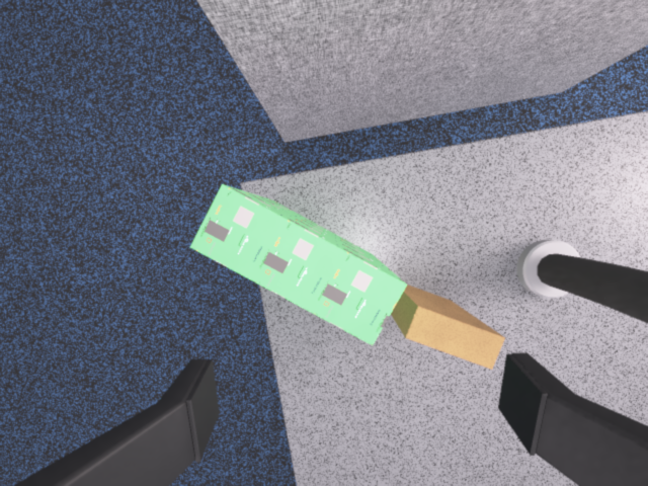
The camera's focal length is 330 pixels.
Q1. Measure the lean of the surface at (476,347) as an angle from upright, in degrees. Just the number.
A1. 90

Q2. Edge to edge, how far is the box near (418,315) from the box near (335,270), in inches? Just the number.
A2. 2

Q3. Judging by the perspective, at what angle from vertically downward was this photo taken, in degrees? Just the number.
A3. 4

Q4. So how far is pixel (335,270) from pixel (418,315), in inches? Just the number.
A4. 5

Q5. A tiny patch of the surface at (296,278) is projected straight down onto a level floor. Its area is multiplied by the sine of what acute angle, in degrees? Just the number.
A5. 90

